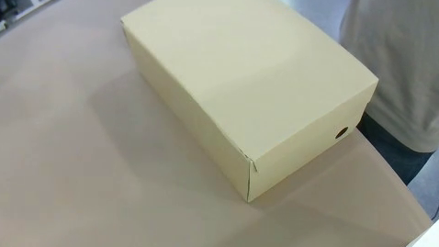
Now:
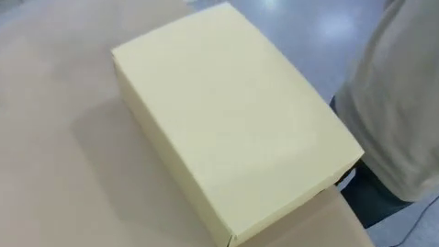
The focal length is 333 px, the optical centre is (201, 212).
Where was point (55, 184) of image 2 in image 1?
[74, 152]
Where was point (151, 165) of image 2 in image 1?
[169, 125]
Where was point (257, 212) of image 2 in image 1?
[275, 138]
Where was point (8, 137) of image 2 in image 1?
[28, 117]
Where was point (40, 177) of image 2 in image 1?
[59, 148]
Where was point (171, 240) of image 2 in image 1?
[192, 192]
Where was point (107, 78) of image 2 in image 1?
[122, 54]
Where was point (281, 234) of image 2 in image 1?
[307, 179]
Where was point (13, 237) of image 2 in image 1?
[32, 206]
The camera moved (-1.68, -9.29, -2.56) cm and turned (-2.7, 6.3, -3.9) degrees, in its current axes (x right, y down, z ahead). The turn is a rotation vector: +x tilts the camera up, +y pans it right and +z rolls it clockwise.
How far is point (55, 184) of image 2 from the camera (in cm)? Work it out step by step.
Match in image 1: (74, 152)
Lens distortion: too large to triangulate
Depth ≈ 51.3 cm
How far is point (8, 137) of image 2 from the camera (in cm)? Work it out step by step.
Match in image 1: (28, 117)
Lens distortion: too large to triangulate
Depth ≈ 54.1 cm
